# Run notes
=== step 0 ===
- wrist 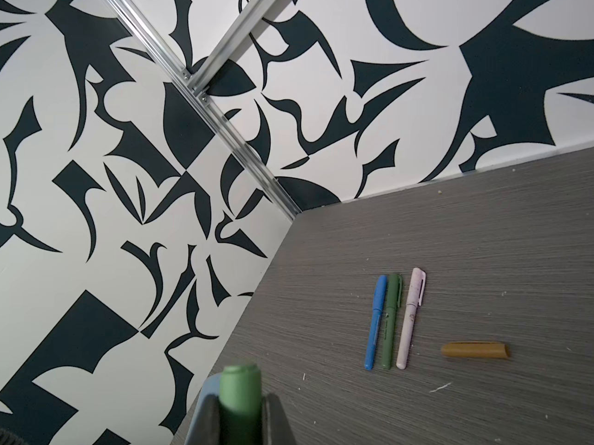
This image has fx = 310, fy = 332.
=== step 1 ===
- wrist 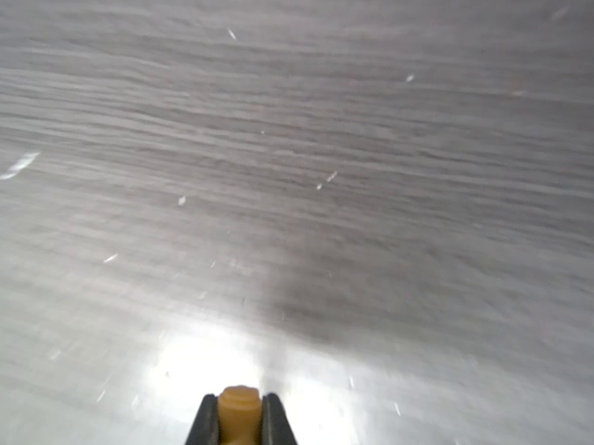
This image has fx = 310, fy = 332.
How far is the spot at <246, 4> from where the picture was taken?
approx. 11.8 centimeters
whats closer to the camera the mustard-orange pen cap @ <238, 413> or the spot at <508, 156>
the mustard-orange pen cap @ <238, 413>
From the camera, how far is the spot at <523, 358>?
approx. 12.3 centimeters
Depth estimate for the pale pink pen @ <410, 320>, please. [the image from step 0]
approx. 42.8 centimeters
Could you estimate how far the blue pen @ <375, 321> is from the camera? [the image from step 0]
approx. 45.7 centimeters
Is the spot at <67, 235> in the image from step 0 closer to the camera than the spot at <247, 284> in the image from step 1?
no
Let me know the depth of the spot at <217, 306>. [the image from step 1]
approx. 12.6 centimeters
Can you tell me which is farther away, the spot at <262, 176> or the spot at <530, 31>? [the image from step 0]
the spot at <262, 176>
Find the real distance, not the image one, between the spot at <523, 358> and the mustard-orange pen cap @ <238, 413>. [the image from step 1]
approx. 10.3 centimeters
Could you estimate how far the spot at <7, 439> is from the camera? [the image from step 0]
approx. 12.6 centimeters
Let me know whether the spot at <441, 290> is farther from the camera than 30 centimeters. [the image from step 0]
yes
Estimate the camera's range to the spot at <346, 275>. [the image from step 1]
approx. 12.4 centimeters
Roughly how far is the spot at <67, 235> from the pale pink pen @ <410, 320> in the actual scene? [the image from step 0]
approx. 59.2 centimeters
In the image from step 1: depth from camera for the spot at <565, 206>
approx. 12.0 centimeters
